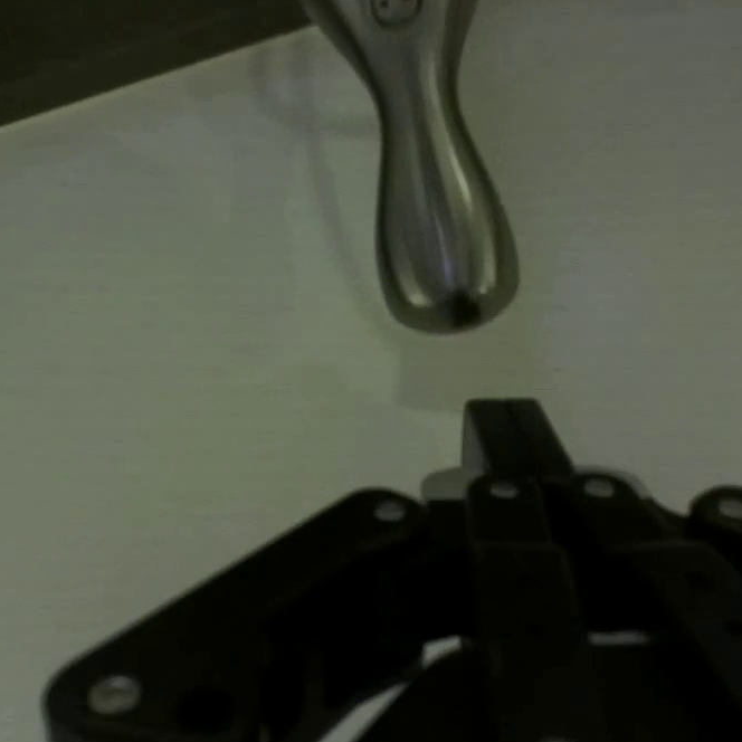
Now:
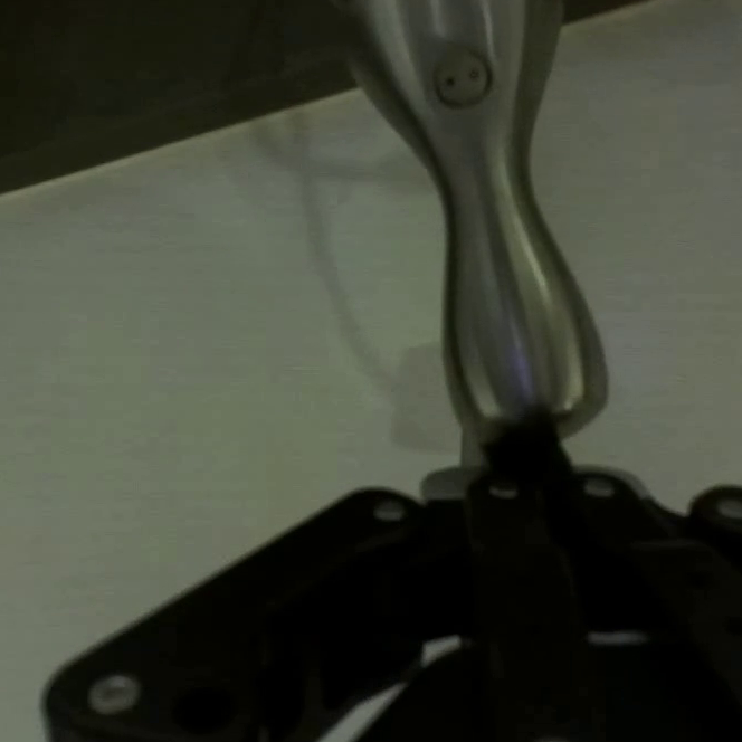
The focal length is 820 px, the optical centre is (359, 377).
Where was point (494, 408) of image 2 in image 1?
[420, 297]
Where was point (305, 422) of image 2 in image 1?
[275, 350]
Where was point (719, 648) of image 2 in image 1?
on the gripper
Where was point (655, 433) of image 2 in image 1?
[602, 354]
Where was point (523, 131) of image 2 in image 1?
[454, 47]
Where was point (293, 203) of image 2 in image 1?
[260, 140]
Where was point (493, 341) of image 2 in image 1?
[422, 236]
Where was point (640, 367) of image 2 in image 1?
[589, 291]
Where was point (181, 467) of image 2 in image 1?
[158, 395]
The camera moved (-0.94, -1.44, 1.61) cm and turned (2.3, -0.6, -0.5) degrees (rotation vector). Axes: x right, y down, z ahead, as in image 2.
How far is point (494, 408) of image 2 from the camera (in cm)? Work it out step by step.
Same point in image 1: (420, 297)
Lens distortion: small
Corrected for the turn = (420, 297) rotated by (-2.3, 0.6, 0.5) degrees = (429, 331)
Disparity in y = 331 − 408 = -77 px
Pixels from centre = 331 − 377 = -46 px
Depth = (focal length × move down − pixels from centre × move ahead) ÷ disparity = (820 × (-1.44) − (-46) × 1.61) ÷ (-77) = (-1180.8 − (-74.06)) ÷ (-77) = -1106.74 ÷ (-77) = 14.4 cm
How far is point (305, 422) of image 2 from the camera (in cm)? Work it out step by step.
Same point in image 1: (275, 350)
Lens distortion: small
Corrected for the turn = (275, 350) rotated by (-2.3, 0.6, 0.5) degrees = (284, 382)
Disparity in y = 382 − 422 = -40 px
Pixels from centre = 382 − 377 = 5 px
Depth = (focal length × move down − pixels from centre × move ahead) ÷ disparity = (820 × (-1.44) − 5 × 1.61) ÷ (-40) = (-1180.8 − 8.05) ÷ (-40) = -1188.85 ÷ (-40) = 29.7 cm
